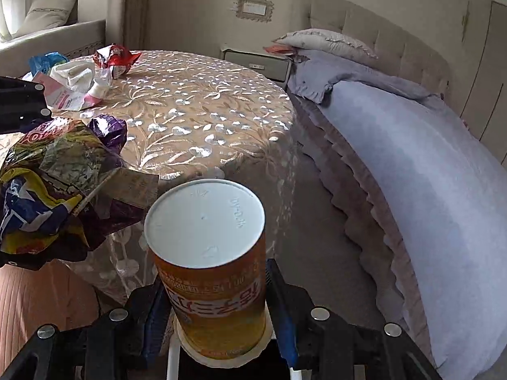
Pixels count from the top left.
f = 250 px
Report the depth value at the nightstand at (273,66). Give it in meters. approximately 1.499 meters
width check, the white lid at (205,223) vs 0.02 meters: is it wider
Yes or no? yes
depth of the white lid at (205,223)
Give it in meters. approximately 0.072 meters
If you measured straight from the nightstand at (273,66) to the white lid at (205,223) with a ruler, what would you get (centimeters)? approximately 176.5 centimeters
